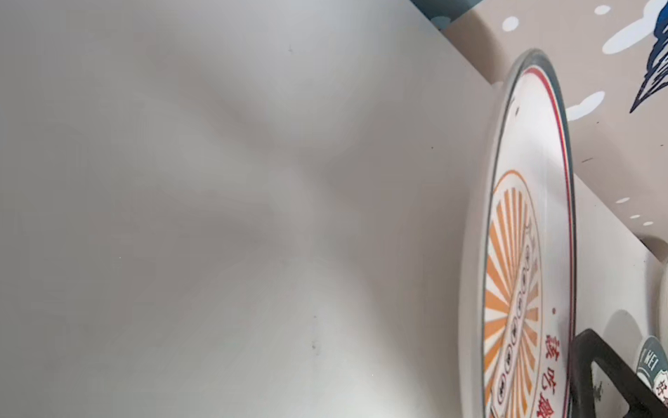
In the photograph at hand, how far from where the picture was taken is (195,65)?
125 millimetres

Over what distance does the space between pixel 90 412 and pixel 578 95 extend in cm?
28.7

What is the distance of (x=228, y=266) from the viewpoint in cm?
12.0

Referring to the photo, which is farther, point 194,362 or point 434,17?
point 434,17

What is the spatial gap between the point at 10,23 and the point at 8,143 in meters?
0.022

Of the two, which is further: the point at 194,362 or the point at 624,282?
the point at 624,282

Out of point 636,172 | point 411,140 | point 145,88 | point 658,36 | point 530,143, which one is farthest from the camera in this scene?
point 636,172

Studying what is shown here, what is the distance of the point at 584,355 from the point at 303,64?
0.643 ft

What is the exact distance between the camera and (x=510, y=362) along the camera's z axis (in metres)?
0.191

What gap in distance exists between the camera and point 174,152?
116mm

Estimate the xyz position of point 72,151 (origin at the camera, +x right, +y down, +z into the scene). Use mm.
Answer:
(-51, -10, 101)

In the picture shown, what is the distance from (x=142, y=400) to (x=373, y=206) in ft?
0.296

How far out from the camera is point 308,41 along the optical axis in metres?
0.155

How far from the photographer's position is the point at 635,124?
30.3cm

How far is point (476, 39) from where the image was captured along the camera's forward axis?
24.4cm

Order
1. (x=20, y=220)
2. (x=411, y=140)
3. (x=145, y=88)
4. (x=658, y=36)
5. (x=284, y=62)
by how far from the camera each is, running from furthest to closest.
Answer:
(x=658, y=36)
(x=411, y=140)
(x=284, y=62)
(x=145, y=88)
(x=20, y=220)

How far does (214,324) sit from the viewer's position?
11.4 cm

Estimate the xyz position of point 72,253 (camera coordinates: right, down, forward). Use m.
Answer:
(-0.050, 0.009, 0.097)

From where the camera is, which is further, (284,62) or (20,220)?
(284,62)

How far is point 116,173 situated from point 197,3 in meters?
0.048

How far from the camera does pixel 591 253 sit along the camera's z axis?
0.326 metres

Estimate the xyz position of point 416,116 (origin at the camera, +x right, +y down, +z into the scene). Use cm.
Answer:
(3.4, -3.3, 19.2)
